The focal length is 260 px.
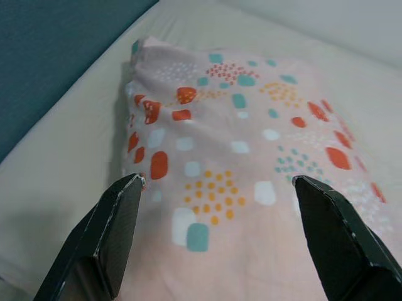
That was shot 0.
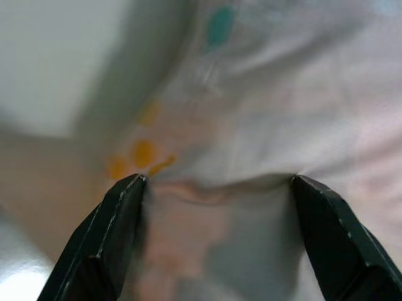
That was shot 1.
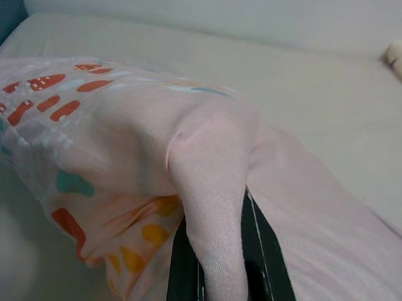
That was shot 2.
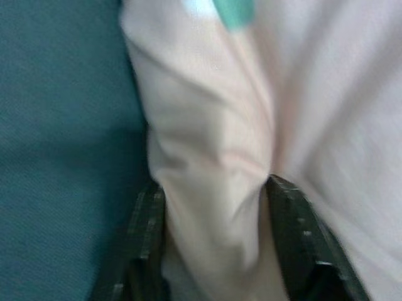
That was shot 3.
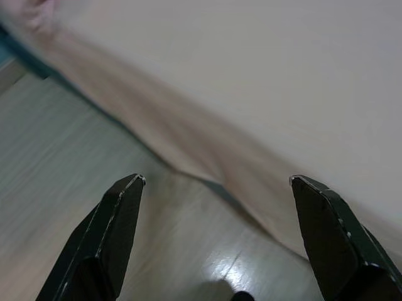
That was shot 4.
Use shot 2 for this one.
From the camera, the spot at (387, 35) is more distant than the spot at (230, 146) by 85 centimeters.
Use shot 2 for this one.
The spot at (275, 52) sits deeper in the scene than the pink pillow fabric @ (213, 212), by 81 centimeters.
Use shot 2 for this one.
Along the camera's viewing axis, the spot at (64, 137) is 15 centimeters out.
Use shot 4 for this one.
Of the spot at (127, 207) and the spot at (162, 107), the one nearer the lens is the spot at (127, 207).
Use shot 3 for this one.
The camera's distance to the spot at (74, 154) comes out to 11 centimeters.
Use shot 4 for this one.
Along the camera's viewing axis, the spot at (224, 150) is 34 centimeters out.
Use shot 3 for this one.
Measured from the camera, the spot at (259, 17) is 9 centimeters away.
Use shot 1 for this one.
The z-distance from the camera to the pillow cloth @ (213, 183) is 10 centimeters.
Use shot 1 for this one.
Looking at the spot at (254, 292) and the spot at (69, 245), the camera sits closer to the spot at (69, 245).
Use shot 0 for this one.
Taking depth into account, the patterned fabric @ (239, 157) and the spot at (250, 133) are 4 centimeters apart.
